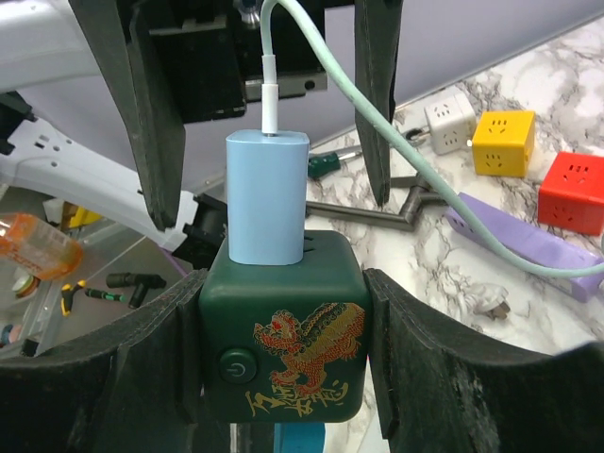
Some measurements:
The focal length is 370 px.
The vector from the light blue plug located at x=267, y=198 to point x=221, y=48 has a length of 3.9 inches.
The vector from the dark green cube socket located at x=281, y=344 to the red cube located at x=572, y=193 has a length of 14.6 inches.
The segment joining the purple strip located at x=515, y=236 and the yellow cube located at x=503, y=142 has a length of 5.0 inches.
